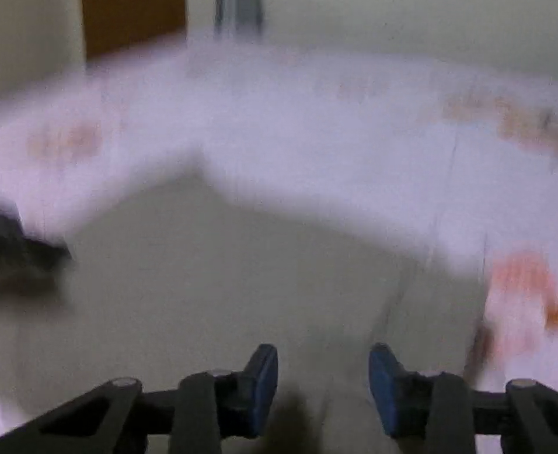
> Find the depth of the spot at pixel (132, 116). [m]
0.732 m.
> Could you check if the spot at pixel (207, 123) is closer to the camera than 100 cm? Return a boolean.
true
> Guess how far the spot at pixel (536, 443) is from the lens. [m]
Estimated at 0.058 m.
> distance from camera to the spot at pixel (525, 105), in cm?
I'd say 76.9 cm.
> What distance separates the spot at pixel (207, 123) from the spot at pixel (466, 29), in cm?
Close to 138.2 cm.
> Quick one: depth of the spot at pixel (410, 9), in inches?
That's 62.7 in.
